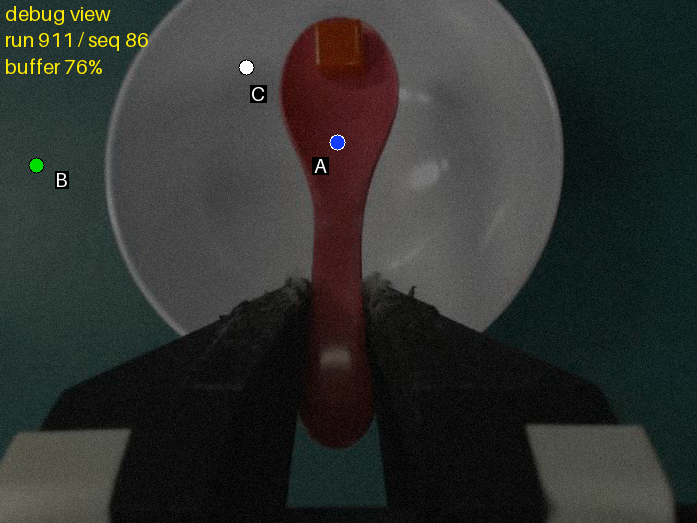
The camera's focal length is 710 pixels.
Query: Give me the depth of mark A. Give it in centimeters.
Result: About 17.2 cm
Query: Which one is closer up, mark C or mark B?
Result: Mark C
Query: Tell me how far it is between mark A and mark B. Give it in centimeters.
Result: About 20.1 cm
